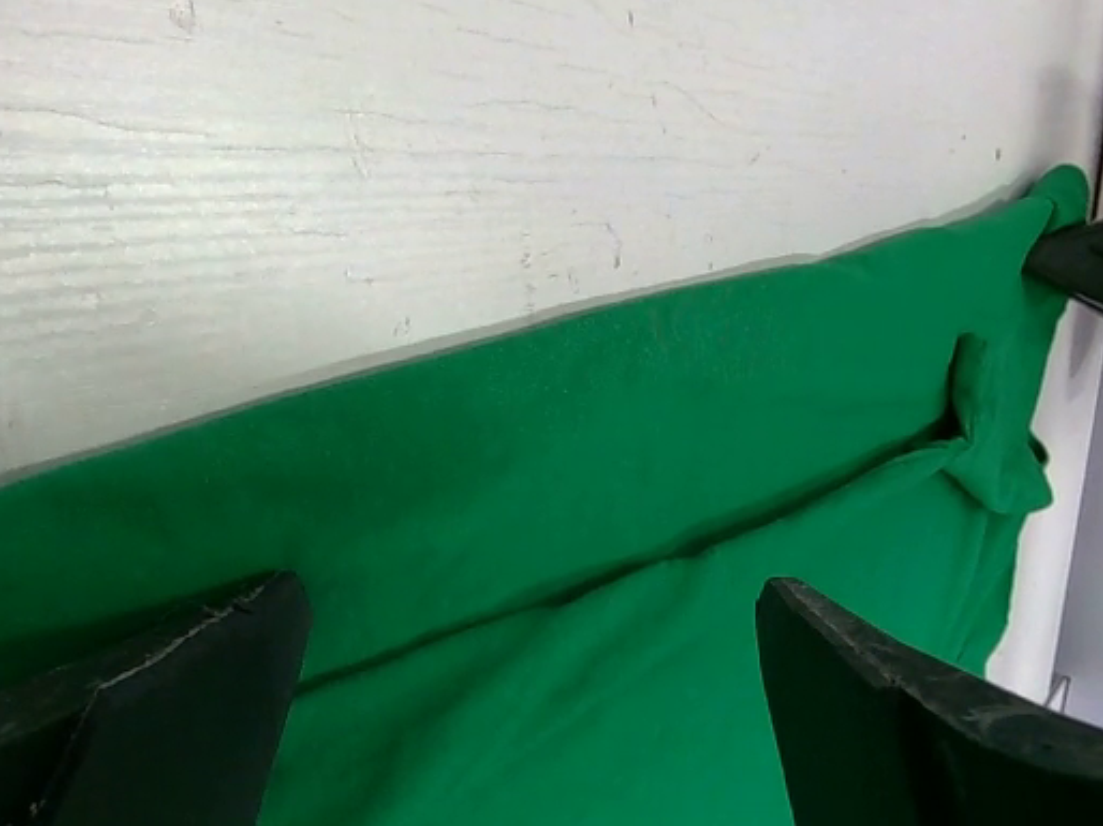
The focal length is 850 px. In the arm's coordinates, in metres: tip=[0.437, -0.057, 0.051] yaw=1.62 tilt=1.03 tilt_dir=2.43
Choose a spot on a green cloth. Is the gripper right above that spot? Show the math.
Green cloth: pixel (524, 803)
Where the gripper would land: (407, 559)
Error right in the image ≈ 0.040 m
Error up in the image ≈ -0.077 m
Image right, in the arm's axes = (cos(yaw), sin(yaw)) = (cos(1.62), sin(1.62)) = (-0.049, 0.999)
Image up, in the arm's axes = (-sin(yaw), cos(yaw)) = (-0.999, -0.049)
Move = error right × image right + error up × image up = 0.040 × (-0.049, 0.999) + (-0.077) × (-0.999, -0.049) = (0.075, 0.044) m
Goal = tip + move = (0.437, -0.057) + (0.075, 0.044) = (0.512, -0.013) m
Length of the move = √(0.075² + 0.044²) = 0.087 m
Lined up (within 0.02 m)? 0.087 ≥ 0.02, so no
